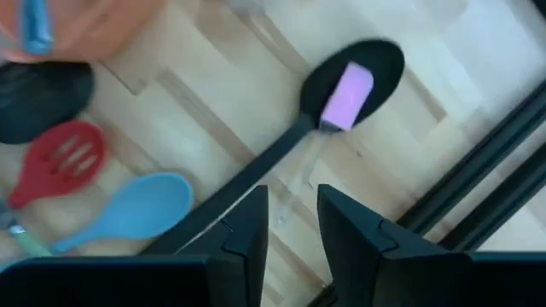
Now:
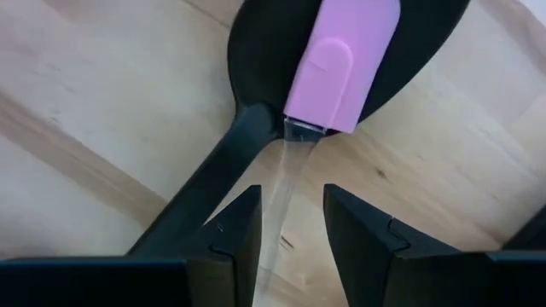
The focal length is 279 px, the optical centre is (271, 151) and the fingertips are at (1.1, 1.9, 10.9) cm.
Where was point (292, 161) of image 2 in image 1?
[318, 143]
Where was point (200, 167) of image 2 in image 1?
[273, 142]
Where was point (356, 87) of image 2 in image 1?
[352, 110]
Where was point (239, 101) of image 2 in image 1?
[302, 110]
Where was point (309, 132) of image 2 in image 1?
[330, 127]
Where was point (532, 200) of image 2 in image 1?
[430, 177]
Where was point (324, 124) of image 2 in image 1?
[337, 125]
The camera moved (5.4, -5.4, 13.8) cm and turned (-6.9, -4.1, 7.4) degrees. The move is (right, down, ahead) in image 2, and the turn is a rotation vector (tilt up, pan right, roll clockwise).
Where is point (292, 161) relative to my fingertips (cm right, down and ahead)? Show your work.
Same point in image 1: (318, 143)
Lens distortion: small
Without the rotation = (318, 143) rotated by (6.9, 4.1, -7.4) degrees = (336, 101)
Shift in y = 101 - 161 = -60 px
Pixels from centre = 101 - 151 = -50 px
Depth = (focal length * move down - pixels from centre * move ahead) / shift = (279 * (-5.4) - (-50) * 13.8) / (-60) = (-1506.6 - (-690)) / (-60) = -816.6 / (-60) = 13.6 cm
Right of the camera = (x - centre x) * depth / focal length = (292 - 271) * 13.6 / 279 = 1.0 cm
Down from the camera = (y - centre y) * depth / focal length = (161 - 151) * 13.6 / 279 = 0.5 cm
Offset = (right, down, depth) - fingertips = (1.0, 0.5, 13.6) - (1.1, 1.9, 10.9) = (-0.1, -1.4, 2.7) cm
Is that point where the fingertips would close? no
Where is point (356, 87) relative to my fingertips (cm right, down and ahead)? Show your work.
Same point in image 1: (352, 110)
Lens distortion: small
Without the rotation = (352, 110) rotated by (6.9, 4.1, -7.4) degrees = (368, 61)
Shift in y = 61 - 87 = -26 px
Pixels from centre = 61 - 151 = -90 px
Depth = (focal length * move down - pixels from centre * move ahead) / shift = (279 * (-5.4) - (-90) * 13.8) / (-26) = (-1506.6 - (-1242)) / (-26) = -264.6 / (-26) = 10.2 cm
Right of the camera = (x - centre x) * depth / focal length = (356 - 271) * 10.2 / 279 = 3.1 cm
Down from the camera = (y - centre y) * depth / focal length = (87 - 151) * 10.2 / 279 = -2.3 cm
Offset = (right, down, depth) - fingertips = (3.1, -2.3, 10.2) - (1.1, 1.9, 10.9) = (2.0, -4.2, -0.7) cm
Is that point where the fingertips would close? no
